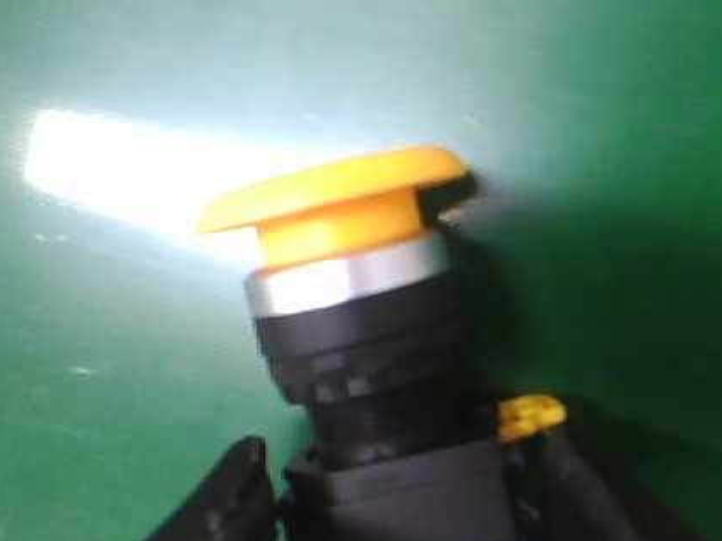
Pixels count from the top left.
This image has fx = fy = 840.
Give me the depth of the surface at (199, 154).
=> around 13.9cm
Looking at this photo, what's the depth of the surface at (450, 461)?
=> around 10.2cm
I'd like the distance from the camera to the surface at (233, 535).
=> around 9.0cm
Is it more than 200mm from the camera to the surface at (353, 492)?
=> nope
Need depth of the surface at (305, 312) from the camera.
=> around 10.4cm
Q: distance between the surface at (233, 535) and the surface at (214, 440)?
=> around 5.1cm
